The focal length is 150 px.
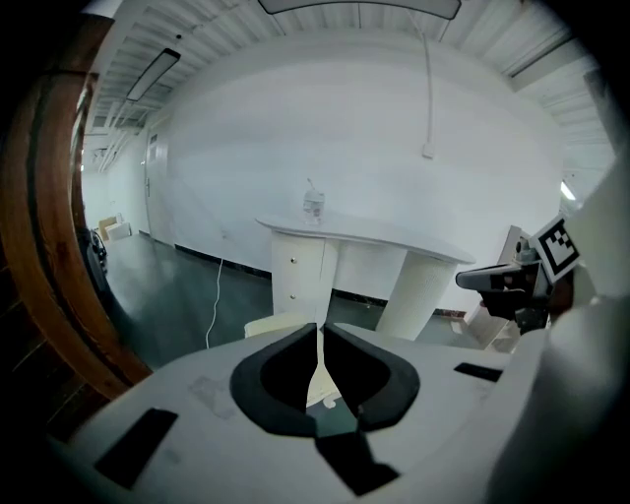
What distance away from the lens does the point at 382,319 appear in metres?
0.91

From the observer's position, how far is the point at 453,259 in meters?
0.49

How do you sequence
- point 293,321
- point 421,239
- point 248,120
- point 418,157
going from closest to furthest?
point 293,321 < point 421,239 < point 418,157 < point 248,120

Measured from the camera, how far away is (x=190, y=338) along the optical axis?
70.9 centimetres

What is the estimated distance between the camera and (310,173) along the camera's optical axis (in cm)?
104.6

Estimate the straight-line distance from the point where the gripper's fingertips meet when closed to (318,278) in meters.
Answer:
0.64

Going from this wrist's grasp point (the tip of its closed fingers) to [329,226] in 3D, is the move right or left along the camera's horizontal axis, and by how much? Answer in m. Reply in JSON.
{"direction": "right", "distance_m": 0.041}

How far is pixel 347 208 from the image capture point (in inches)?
42.00

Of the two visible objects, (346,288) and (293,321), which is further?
(346,288)

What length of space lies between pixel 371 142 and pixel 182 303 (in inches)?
75.83

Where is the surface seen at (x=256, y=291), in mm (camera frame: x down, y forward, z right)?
(366, 1260, -555)

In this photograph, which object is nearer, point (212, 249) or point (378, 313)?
point (378, 313)

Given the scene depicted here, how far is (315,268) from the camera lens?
2.338ft

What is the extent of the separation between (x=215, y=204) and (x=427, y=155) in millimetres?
1933

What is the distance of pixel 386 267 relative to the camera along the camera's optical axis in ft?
3.71

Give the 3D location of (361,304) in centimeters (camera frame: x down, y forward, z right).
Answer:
(48.0, 126.4, 39.1)

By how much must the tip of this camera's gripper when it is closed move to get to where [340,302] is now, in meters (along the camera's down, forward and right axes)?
(0.402, 1.157, 0.186)

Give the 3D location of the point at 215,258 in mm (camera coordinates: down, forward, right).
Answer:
(86, 1584, -1238)

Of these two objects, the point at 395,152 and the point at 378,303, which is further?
the point at 378,303

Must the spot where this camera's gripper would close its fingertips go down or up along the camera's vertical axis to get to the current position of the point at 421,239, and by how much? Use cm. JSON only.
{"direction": "up", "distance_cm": 11.4}

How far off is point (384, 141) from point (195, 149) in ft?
6.25

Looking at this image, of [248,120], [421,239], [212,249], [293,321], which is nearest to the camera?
[293,321]

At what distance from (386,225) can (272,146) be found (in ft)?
3.55

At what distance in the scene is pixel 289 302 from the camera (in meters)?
0.78

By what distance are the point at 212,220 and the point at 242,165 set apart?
27.47 inches

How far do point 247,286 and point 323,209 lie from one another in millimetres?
1089

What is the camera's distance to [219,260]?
157.7cm
